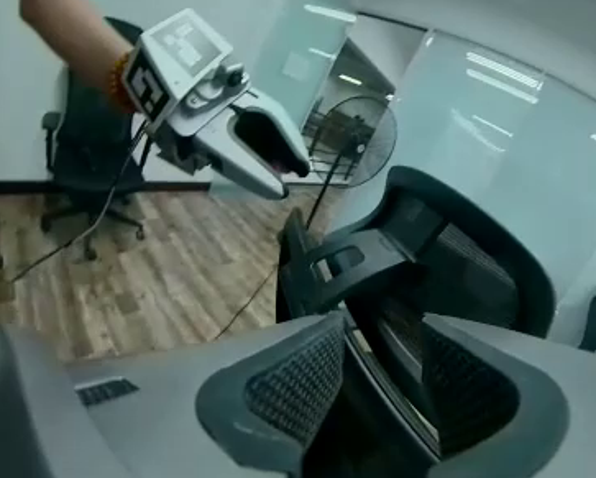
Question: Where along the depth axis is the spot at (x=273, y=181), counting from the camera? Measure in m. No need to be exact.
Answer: The depth is 0.23 m.

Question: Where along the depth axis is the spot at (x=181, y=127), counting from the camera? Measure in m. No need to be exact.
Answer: The depth is 0.21 m.

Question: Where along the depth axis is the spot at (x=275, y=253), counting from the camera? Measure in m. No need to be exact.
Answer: The depth is 2.06 m.

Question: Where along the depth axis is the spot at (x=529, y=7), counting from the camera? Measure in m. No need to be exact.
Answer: The depth is 0.89 m.

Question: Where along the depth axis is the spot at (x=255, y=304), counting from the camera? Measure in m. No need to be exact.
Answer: The depth is 1.58 m.

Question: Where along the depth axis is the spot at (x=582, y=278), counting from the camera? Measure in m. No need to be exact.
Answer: The depth is 1.20 m.

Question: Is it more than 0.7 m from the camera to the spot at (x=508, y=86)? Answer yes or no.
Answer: Yes

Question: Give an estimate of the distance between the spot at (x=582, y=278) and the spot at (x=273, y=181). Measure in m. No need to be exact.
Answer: Close to 2.51 m.

